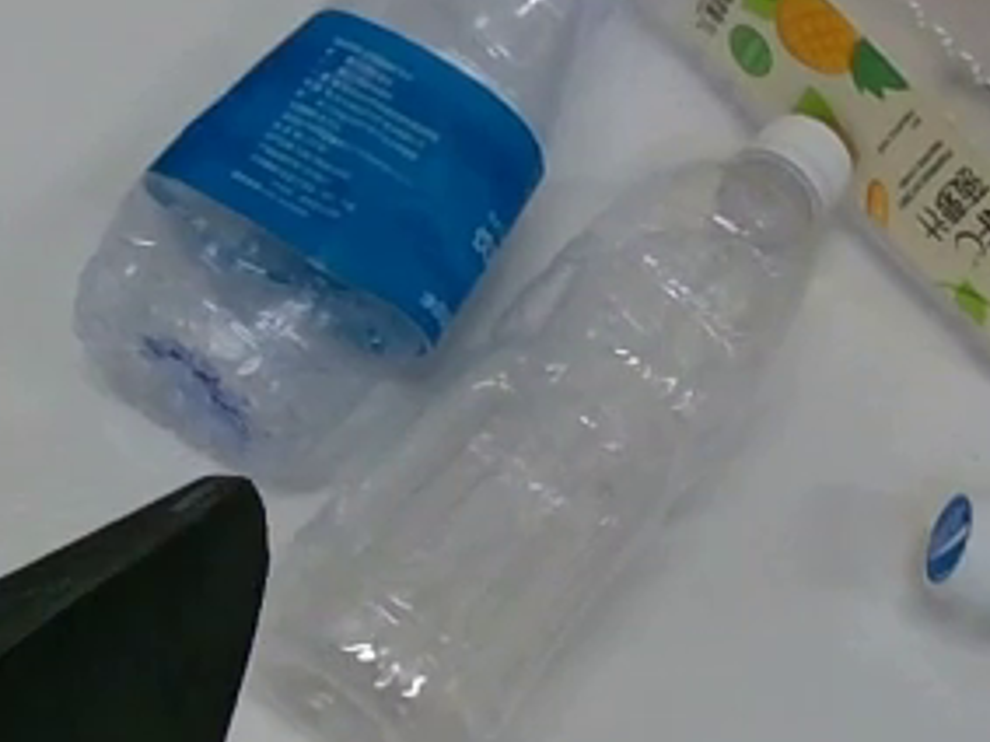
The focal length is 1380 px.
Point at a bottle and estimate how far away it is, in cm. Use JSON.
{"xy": [302, 246], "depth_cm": 32.6}
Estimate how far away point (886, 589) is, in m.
0.382
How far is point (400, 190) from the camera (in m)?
0.336
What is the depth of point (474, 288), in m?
0.348
